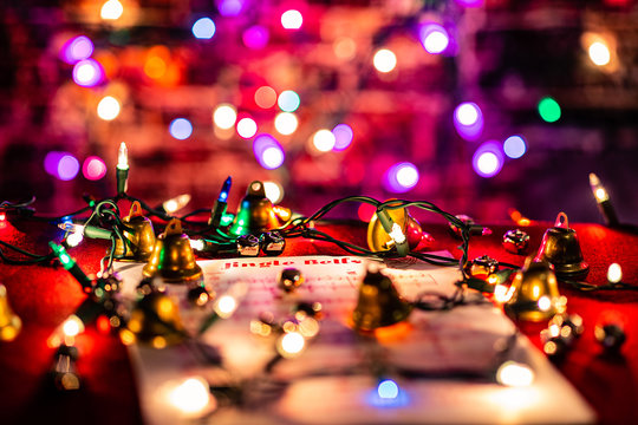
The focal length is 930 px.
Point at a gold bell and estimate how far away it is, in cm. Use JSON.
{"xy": [562, 250], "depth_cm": 55.3}
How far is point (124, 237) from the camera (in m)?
0.557
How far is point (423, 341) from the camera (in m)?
0.454
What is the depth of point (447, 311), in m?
0.488
